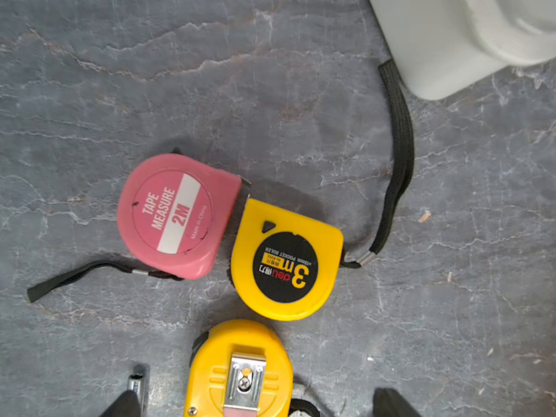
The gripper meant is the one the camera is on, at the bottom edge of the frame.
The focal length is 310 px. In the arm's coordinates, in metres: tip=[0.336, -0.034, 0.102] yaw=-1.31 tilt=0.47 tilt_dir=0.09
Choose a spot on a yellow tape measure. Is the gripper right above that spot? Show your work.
Yellow tape measure: at (240, 379)
Spot straight below the gripper: (242, 335)
Error right in the image ≈ -0.002 m
Error up in the image ≈ -0.021 m
Image right, in the arm's axes = (cos(yaw), sin(yaw)) = (cos(-1.31), sin(-1.31)) = (0.258, -0.966)
Image up, in the arm's axes = (-sin(yaw), cos(yaw)) = (0.966, 0.258)
Move = error right * image right + error up * image up = -0.002 * (0.258, -0.966) + (-0.021) * (0.966, 0.258) = (-0.021, -0.003) m
New position = tip + move = (0.336, -0.034) + (-0.021, -0.003) = (0.315, -0.037) m
Length of the move = sqrt((-0.021)^2 + (-0.003)^2) = 0.021 m
Lined up (within 0.02 m)? 0.021 >= 0.02, so no
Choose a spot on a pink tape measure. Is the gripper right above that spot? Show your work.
Pink tape measure: at (176, 217)
Spot straight below the gripper: (242, 335)
Error right in the image ≈ -0.035 m
Error up in the image ≈ 0.059 m
Image right, in the arm's axes = (cos(yaw), sin(yaw)) = (cos(-1.31), sin(-1.31)) = (0.258, -0.966)
Image up, in the arm's axes = (-sin(yaw), cos(yaw)) = (0.966, 0.258)
Move = error right * image right + error up * image up = -0.035 * (0.258, -0.966) + 0.059 * (0.966, 0.258) = (0.048, 0.049) m
New position = tip + move = (0.336, -0.034) + (0.048, 0.049) = (0.384, 0.015) m
Length of the move = sqrt(0.048^2 + 0.049^2) = 0.069 m
Lined up (within 0.02 m)? 0.069 >= 0.02, so no
